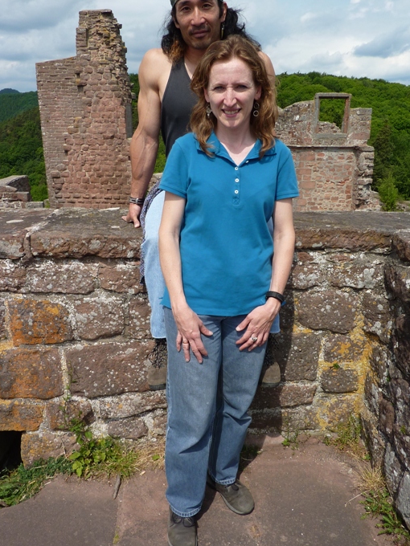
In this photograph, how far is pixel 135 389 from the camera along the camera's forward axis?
2258 millimetres

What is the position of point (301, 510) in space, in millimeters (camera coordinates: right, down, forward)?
(415, 1018, 1985)

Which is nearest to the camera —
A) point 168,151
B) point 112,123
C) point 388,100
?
point 168,151

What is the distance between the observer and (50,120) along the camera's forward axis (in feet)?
40.6

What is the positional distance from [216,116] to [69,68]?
11577 millimetres

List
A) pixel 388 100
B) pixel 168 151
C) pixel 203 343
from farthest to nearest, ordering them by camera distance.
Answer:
pixel 388 100 > pixel 168 151 > pixel 203 343

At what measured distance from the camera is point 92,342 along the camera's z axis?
86.1 inches

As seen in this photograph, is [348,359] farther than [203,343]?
Yes

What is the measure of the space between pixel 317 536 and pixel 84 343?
1.29 m

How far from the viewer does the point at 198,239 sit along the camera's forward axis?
165cm

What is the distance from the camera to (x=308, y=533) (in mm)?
1868

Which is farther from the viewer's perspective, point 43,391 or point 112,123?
point 112,123

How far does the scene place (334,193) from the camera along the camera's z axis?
1488 cm

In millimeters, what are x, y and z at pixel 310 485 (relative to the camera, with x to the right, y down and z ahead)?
(485, 975, 2123)

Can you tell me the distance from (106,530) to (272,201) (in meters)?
1.47

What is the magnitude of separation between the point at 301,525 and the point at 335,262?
115cm

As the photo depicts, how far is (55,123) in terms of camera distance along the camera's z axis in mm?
12473

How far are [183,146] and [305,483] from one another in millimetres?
1598

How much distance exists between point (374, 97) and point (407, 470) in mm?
42561

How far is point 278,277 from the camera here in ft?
5.63

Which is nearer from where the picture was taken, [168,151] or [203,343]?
[203,343]

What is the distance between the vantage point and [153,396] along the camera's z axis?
7.53 ft

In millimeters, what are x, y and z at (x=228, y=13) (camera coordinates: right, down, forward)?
(106, -1165, 2071)
